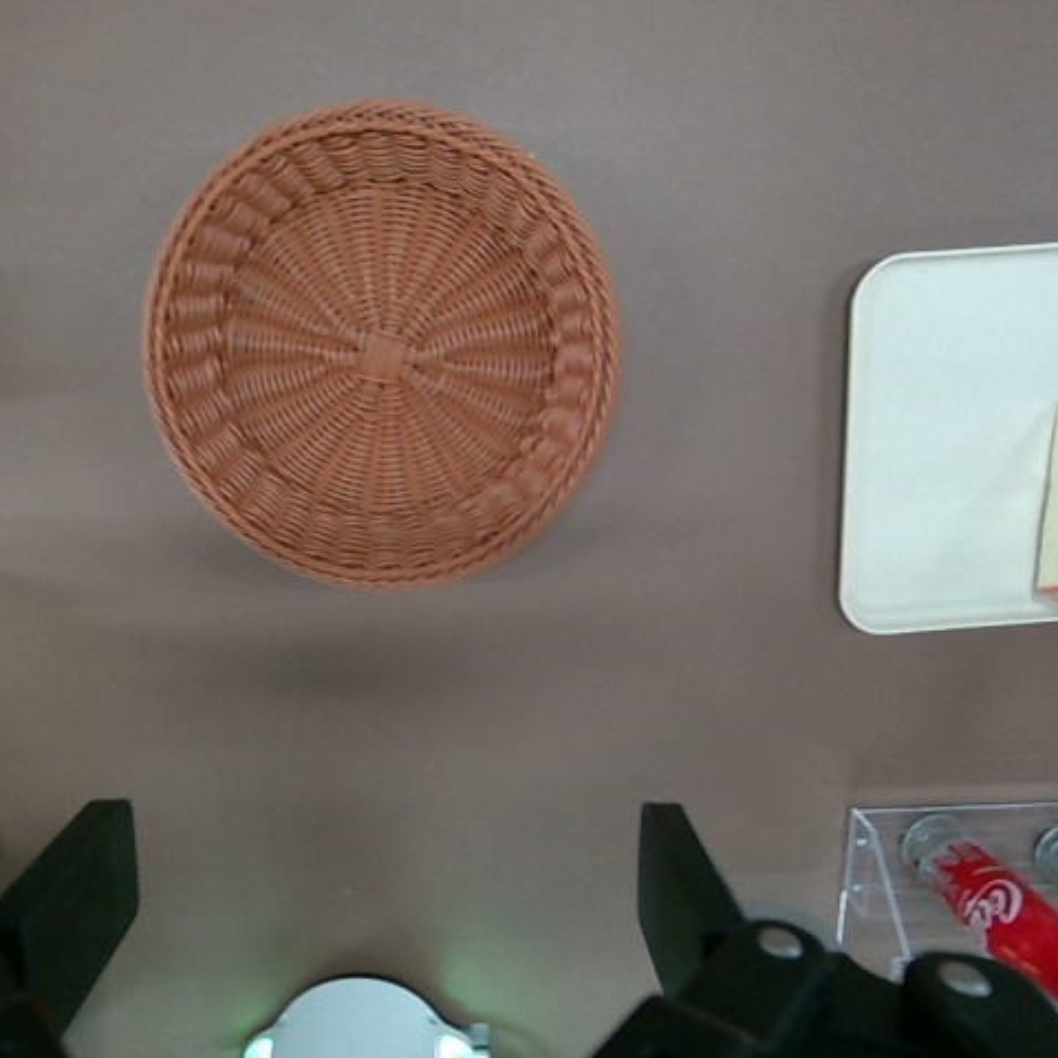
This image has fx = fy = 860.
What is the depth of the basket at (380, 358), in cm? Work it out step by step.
True size ~ 29.2 cm
Edge pixels: (382, 102), (382, 587)
Size in pixels = 587 - 102 = 485 px
Depth = focal length * true size / size in pixels = 860 * 29.2 / 485 = 51.8 cm
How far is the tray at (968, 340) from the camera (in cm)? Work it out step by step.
True size ~ 26.6 cm
Edge pixels: (998, 247), (998, 624)
Size in pixels = 624 - 247 = 377 px
Depth = focal length * true size / size in pixels = 860 * 26.6 / 377 = 60.7 cm
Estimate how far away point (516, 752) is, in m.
0.652
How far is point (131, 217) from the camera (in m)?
0.553
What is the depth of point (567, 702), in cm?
64.2
